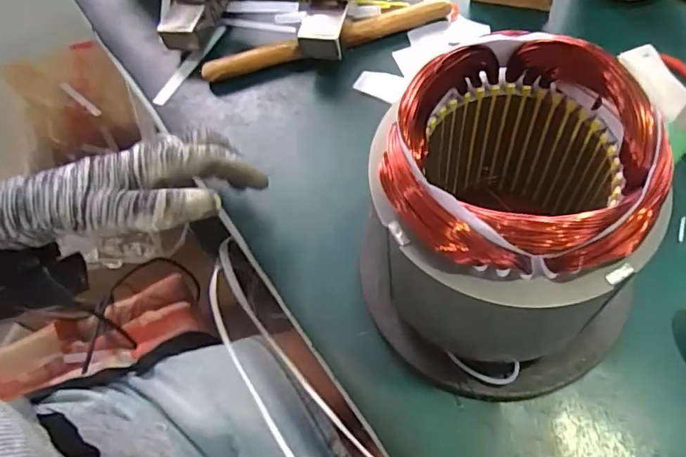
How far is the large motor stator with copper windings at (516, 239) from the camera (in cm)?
32.1
